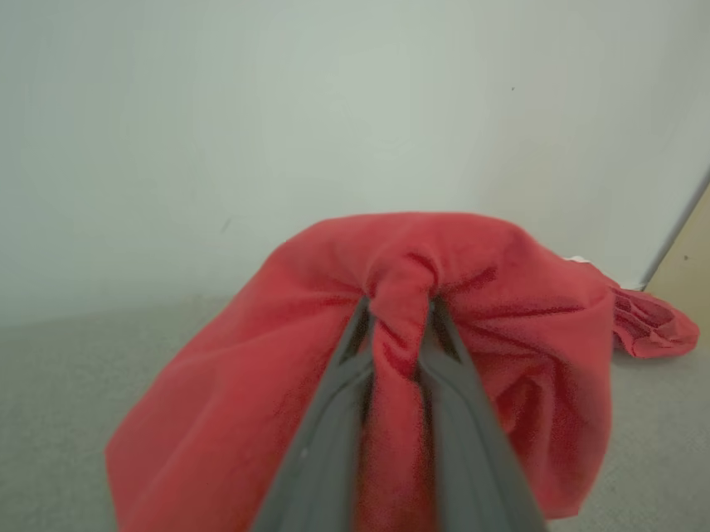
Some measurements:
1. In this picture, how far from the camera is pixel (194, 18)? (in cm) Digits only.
37.5
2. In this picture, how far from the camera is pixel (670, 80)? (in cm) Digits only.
77.1
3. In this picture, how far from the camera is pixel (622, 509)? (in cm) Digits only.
21.5
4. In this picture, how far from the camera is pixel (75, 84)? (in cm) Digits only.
35.6
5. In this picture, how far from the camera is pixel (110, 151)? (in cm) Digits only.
38.9
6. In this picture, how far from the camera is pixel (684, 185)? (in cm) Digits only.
103.4
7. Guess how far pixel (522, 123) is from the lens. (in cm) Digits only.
62.6
